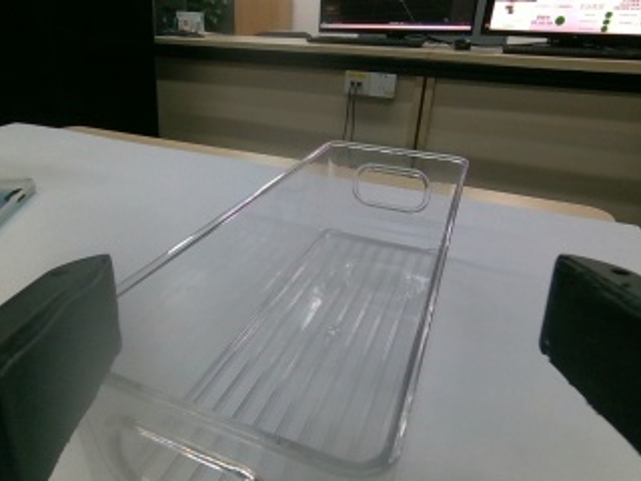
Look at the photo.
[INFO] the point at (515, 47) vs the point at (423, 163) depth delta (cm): 120.4
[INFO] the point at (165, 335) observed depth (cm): 17.1
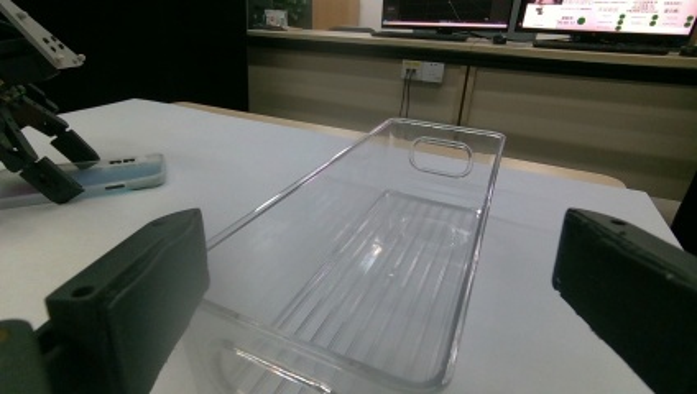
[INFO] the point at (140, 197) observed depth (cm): 32.5
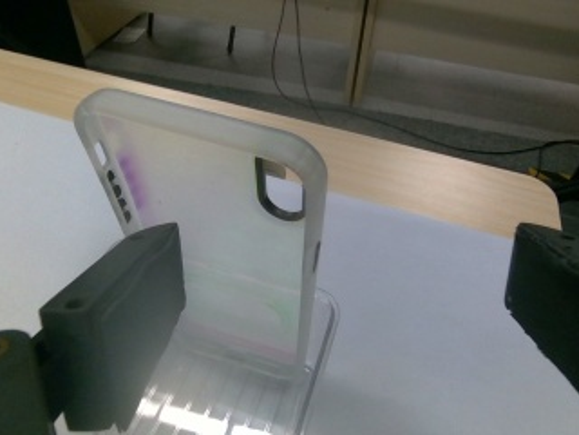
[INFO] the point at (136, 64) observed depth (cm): 171.5
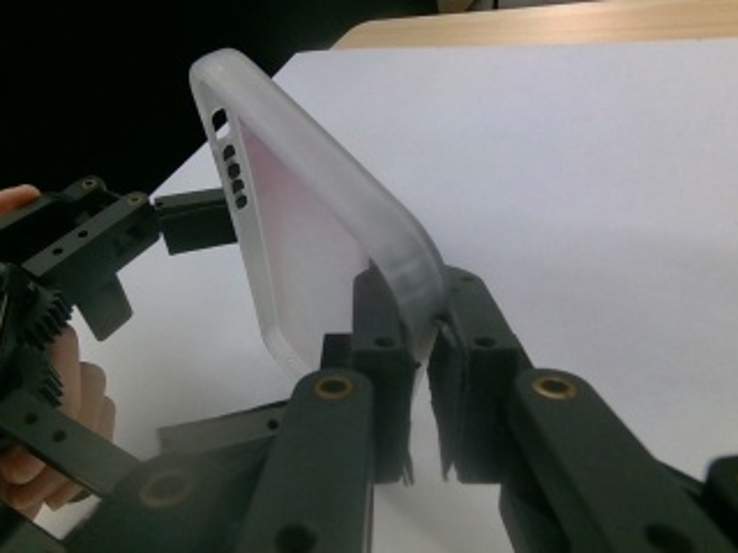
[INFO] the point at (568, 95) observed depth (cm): 33.2
